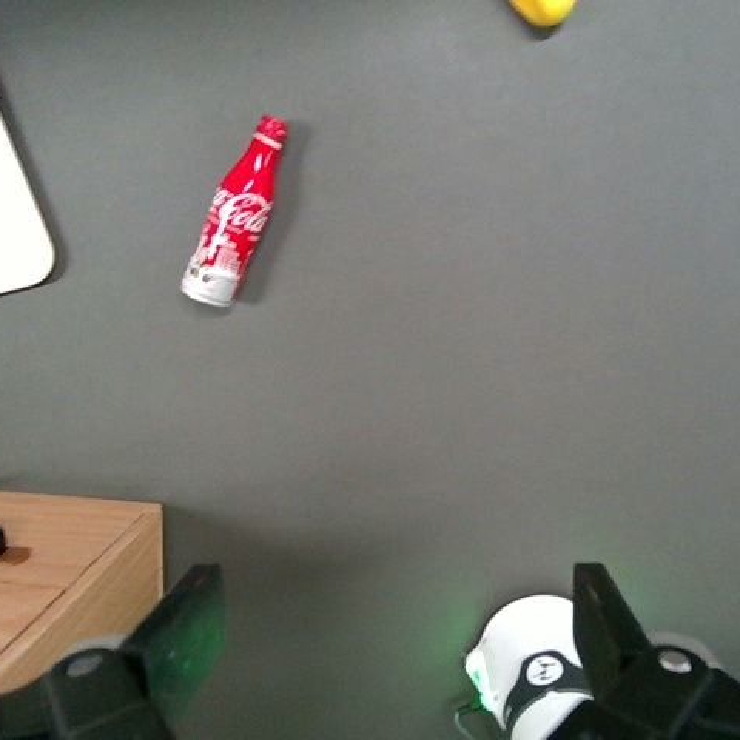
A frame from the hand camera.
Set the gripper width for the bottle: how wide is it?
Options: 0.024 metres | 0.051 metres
0.051 metres
